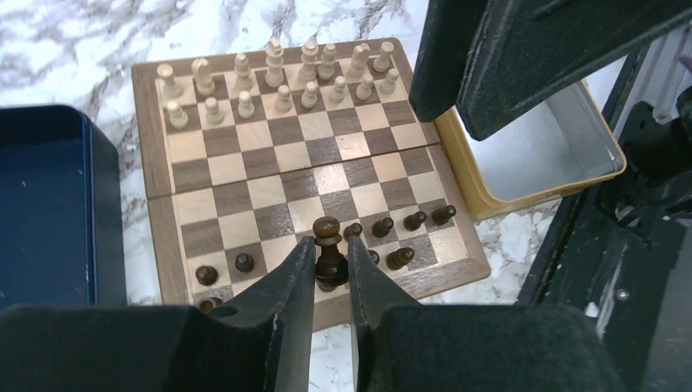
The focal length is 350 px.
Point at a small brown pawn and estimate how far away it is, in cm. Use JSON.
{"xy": [400, 257], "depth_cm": 29.3}
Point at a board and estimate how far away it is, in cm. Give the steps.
Pixel: (246, 177)
Edge pixels: (148, 195), (448, 162)
Size in the image = sqrt((448 - 148)**2 + (195 - 162)**2) = 302 px
Real size ~ 28.7 cm
Distance = focal length * real size / size in the image = 350 * 28.7 / 302 = 33.3 cm
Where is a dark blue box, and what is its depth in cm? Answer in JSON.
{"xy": [61, 220], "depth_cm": 30.4}
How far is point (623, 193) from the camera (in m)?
0.422
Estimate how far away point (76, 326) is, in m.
0.033
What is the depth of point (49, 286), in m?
0.286
